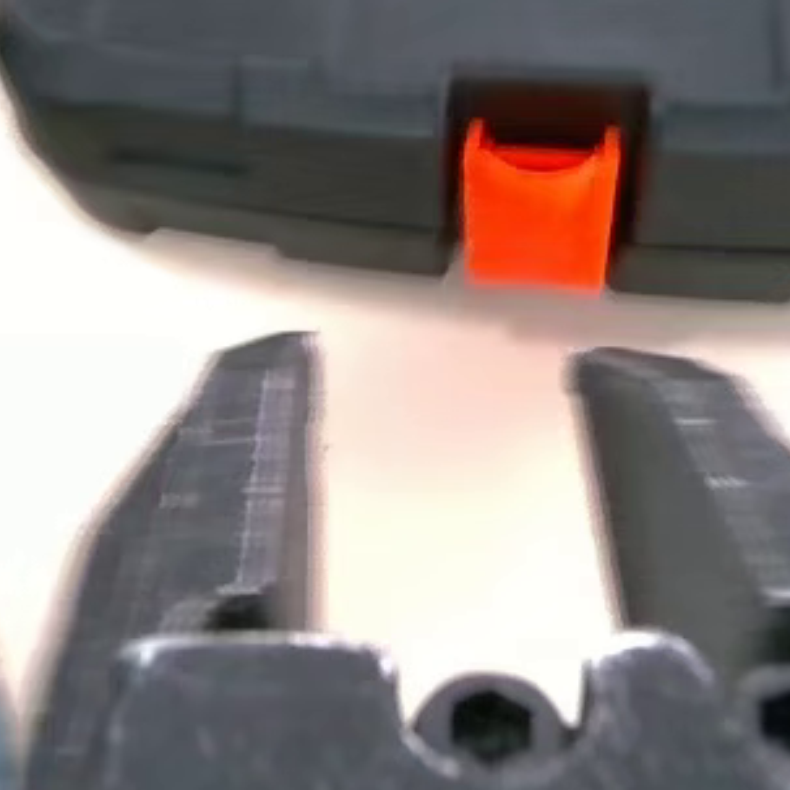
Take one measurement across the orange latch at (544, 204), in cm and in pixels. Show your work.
Actual size ~ 2.8 cm
Edge pixels: (462, 200), (613, 209)
Size in the image = sqrt((613 - 462)**2 + (209 - 200)**2) = 151 px
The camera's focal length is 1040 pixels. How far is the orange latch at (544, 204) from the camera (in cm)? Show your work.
Depth = focal length * actual size / size in the image = 1040 * 2.8 / 151 = 19.3 cm
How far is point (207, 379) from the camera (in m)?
0.090
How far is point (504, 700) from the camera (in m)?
0.063
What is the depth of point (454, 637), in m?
0.204
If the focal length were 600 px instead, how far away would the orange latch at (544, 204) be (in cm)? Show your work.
Depth = focal length * actual size / size in the image = 600 * 2.8 / 151 = 11.1 cm
